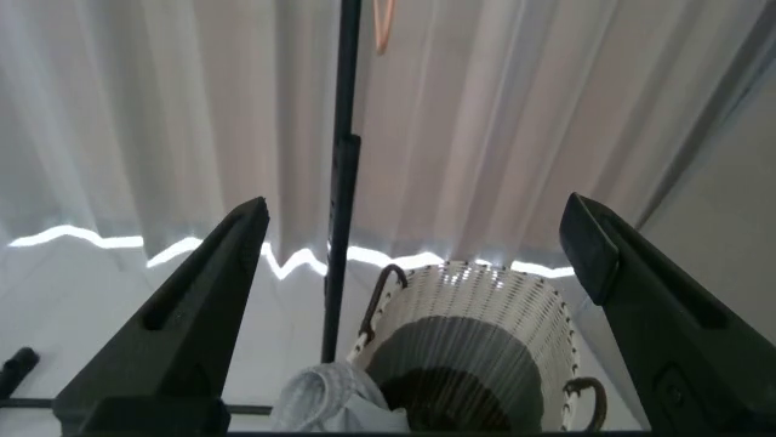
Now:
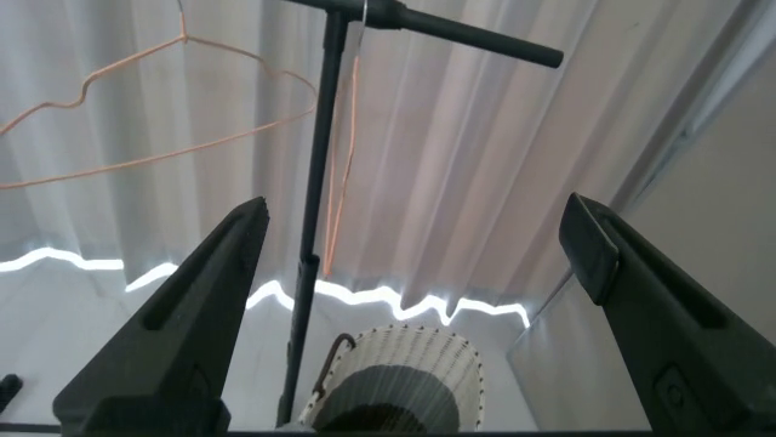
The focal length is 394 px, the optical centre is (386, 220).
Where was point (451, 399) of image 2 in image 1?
[525, 354]
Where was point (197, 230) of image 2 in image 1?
[219, 199]
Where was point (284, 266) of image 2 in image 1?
[314, 235]
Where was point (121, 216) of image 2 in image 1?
[138, 182]
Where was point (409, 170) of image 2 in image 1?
[449, 106]
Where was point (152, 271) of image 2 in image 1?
[173, 246]
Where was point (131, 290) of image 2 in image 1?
[152, 266]
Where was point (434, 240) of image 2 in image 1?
[481, 190]
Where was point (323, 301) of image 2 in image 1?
[358, 268]
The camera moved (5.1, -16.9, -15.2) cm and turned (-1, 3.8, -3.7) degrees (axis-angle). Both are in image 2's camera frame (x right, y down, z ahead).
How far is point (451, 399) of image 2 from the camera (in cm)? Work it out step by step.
In image 1: (525, 354)
Lens distortion: small
Corrected for the turn = (525, 354) rotated by (1, -3.8, 3.7) degrees = (487, 351)
Parallax in y = 351 - 399 = -48 px
Pixels from centre = 351 - 220 = 131 px
Depth = (focal length * move down - pixels from centre * move ahead) / parallax = (394 * (-16.9) - 131 * (-15.2)) / (-48) = (-6658.6 - (-1991.2)) / (-48) = -4667.4 / (-48) = 97.2 cm
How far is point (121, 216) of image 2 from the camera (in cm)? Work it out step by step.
In image 1: (138, 182)
Lens distortion: small
Corrected for the turn = (138, 182) rotated by (1, -3.8, 3.7) degrees = (103, 156)
Parallax in y = 156 - 216 = -60 px
Pixels from centre = 156 - 220 = -64 px
Depth = (focal length * move down - pixels from centre * move ahead) / parallax = (394 * (-16.9) - (-64) * (-15.2)) / (-60) = (-6658.6 - 972.8) / (-60) = -7631.4 / (-60) = 127.2 cm
